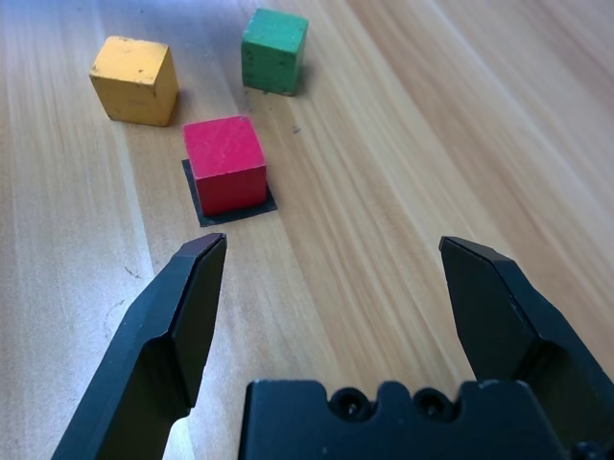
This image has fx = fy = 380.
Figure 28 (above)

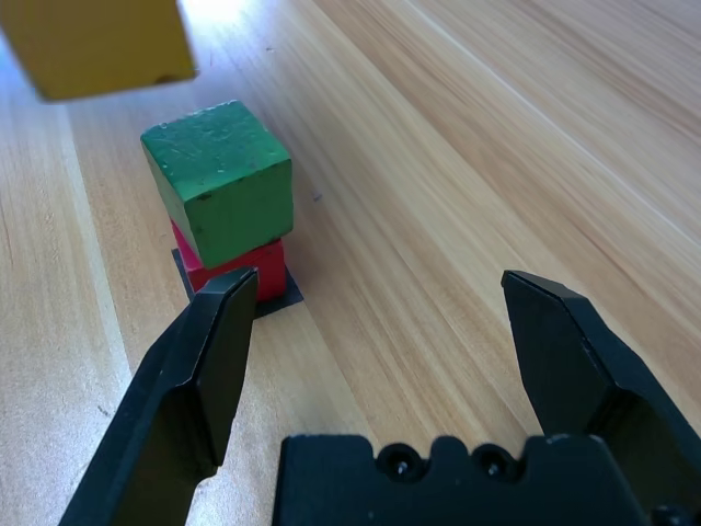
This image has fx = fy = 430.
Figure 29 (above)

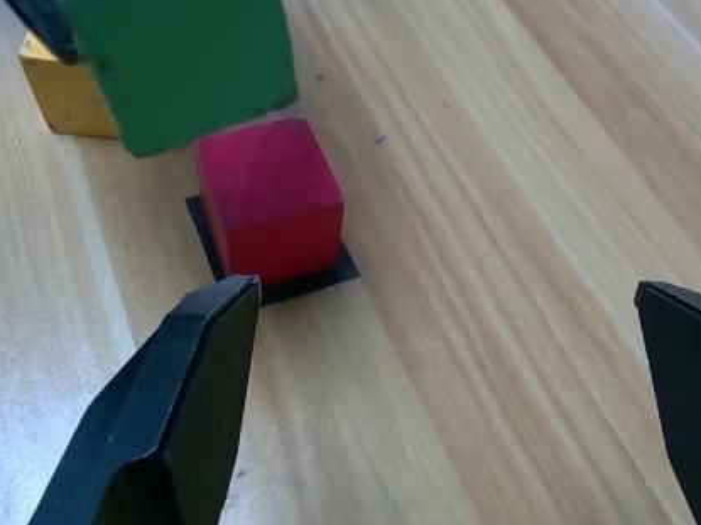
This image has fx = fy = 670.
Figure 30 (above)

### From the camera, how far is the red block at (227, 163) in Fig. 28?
Roughly 20.8 centimetres

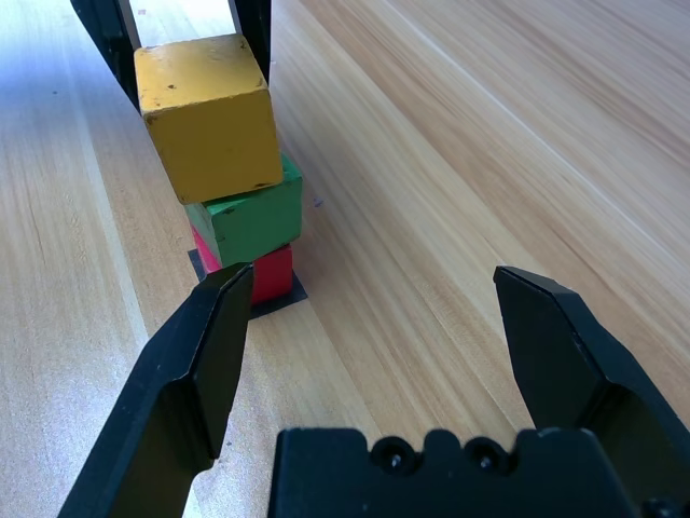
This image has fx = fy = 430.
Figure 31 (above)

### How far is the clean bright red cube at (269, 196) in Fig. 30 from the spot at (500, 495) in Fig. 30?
Roughly 12.0 centimetres

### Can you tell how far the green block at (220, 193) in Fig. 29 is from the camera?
Roughly 14.3 centimetres

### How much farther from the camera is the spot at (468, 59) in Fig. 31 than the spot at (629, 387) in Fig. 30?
15.8 centimetres

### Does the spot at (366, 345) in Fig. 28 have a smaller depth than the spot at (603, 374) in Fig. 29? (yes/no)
No

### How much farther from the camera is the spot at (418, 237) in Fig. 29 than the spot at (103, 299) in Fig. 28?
3.4 centimetres

